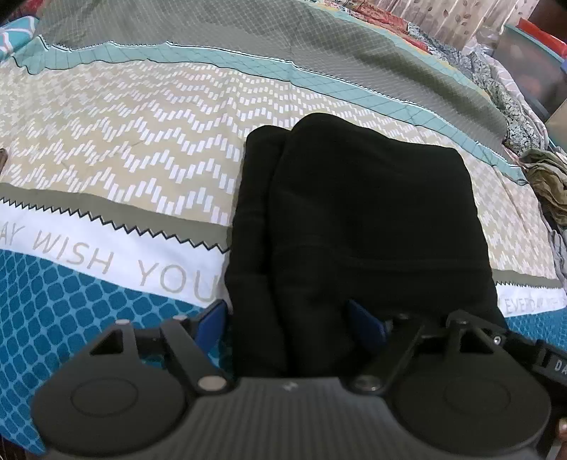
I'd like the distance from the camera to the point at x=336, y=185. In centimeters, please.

17.1

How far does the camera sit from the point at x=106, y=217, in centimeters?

14.8

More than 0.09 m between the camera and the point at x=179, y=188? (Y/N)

Y

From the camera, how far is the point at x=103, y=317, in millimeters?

115

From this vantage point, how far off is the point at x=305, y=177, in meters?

0.170

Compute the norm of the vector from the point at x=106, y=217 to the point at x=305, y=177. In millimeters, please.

140

